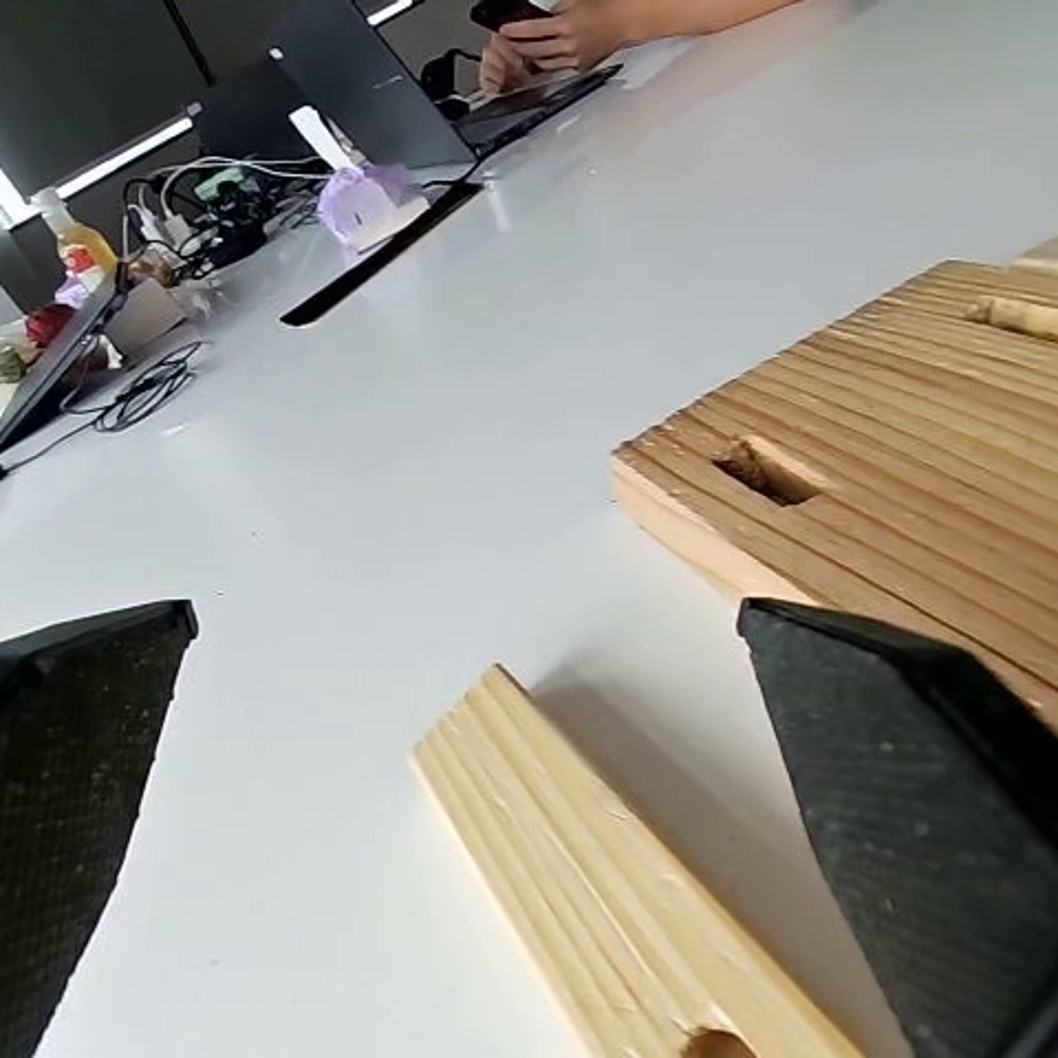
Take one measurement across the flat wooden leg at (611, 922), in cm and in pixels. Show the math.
Actual size ≈ 3.3 cm
Endpoints: (547, 983), (679, 860)
Size in the image = √((679 - 547)² + (983 - 860)²) = 180 px
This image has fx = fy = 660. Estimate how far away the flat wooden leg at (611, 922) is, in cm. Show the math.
Distance = focal length × actual size / size in the image = 660 × 3.3 / 180 = 12.1 cm
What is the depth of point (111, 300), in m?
0.746
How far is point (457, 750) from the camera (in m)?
0.168
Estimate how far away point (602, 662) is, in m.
0.193
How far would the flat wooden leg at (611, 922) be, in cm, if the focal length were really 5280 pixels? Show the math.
Distance = focal length × actual size / size in the image = 5280 × 3.3 / 180 = 96.8 cm
